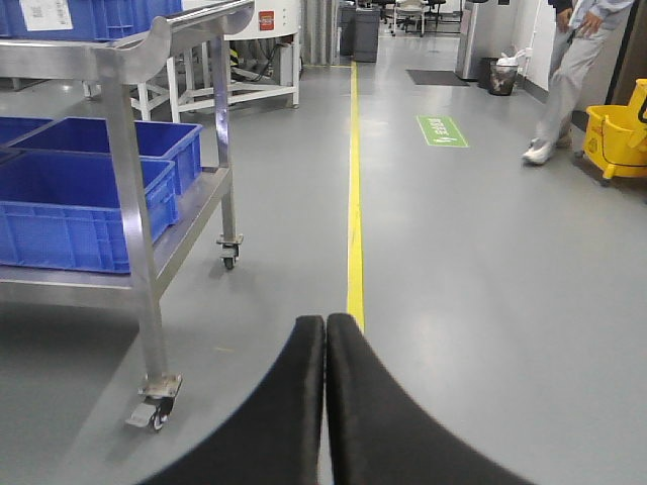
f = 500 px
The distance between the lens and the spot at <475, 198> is 260 cm.
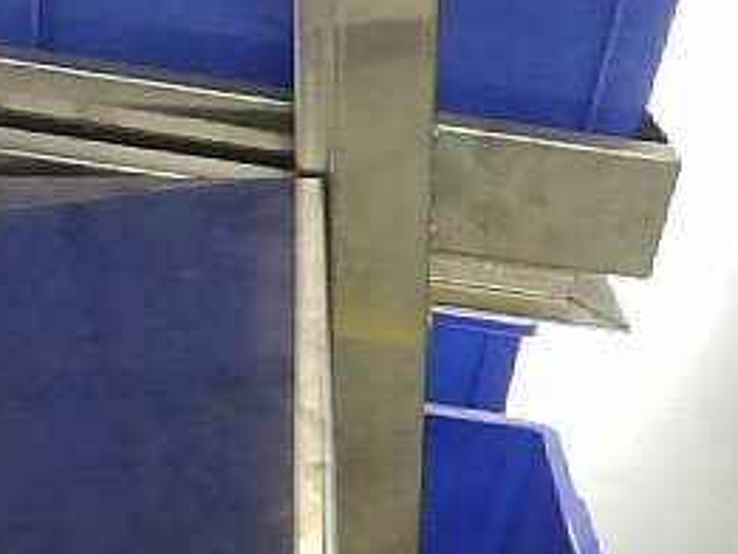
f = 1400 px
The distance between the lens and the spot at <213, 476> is 42 cm.
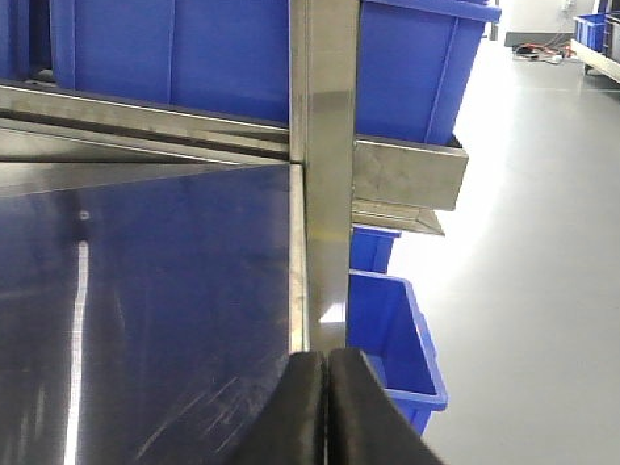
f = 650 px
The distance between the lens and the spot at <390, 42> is 70 cm.
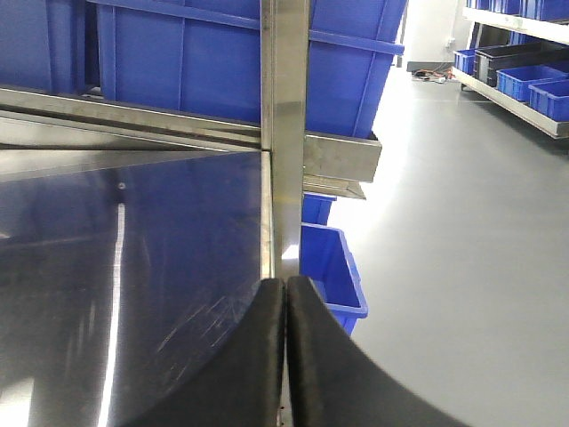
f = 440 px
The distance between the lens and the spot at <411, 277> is 168 cm.
